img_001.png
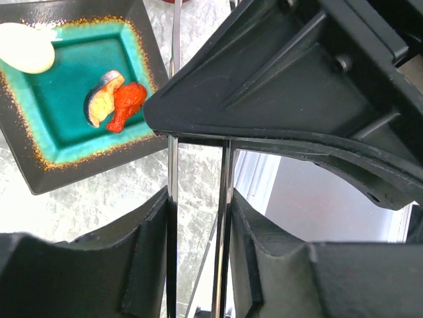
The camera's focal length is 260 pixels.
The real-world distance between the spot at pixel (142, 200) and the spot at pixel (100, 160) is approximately 8.3 centimeters.
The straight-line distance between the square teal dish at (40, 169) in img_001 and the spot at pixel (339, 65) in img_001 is 32.5 centimeters.
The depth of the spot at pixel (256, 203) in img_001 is 46.2 centimeters.
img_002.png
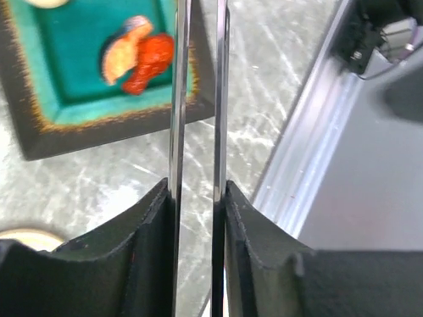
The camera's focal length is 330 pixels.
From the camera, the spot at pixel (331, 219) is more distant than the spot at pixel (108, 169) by 13.8 centimeters.
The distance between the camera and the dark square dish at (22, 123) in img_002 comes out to 29.5 centimeters.
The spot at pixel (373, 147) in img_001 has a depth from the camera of 7.8 centimeters.
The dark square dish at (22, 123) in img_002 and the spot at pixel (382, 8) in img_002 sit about 45.9 centimeters from each other.
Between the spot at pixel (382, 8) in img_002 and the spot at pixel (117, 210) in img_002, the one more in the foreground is the spot at pixel (117, 210) in img_002.
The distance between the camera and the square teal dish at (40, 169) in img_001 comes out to 29.9 centimeters.
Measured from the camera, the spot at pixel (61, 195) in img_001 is 32.5 centimeters away.
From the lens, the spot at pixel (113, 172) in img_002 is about 35.4 centimeters away.
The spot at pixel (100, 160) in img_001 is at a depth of 32.8 centimeters.
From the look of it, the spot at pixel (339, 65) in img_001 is 8.9 centimeters from the camera.
